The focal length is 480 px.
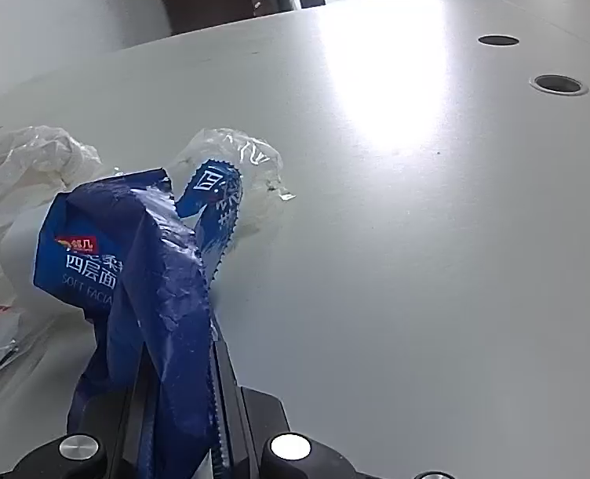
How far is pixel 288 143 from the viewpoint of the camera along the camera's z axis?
397 millimetres

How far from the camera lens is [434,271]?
239mm

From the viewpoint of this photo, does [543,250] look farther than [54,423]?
Yes

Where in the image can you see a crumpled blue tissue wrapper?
[137, 246]

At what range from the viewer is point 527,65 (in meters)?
0.476

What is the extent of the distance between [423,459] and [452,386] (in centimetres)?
3.5

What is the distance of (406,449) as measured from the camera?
16.2 centimetres

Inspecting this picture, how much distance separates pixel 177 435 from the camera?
0.092m

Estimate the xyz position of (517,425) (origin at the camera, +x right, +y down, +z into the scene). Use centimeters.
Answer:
(8.8, 6.8, 16.0)

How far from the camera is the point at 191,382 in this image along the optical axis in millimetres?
98

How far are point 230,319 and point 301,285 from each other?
41 mm

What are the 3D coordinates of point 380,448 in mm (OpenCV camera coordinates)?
(35, 75, 164)

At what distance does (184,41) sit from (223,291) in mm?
842

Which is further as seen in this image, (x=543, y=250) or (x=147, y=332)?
(x=543, y=250)

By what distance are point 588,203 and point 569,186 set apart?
21mm

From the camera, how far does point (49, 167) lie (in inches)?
12.55

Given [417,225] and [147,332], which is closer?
[147,332]

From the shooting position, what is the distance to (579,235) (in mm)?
239
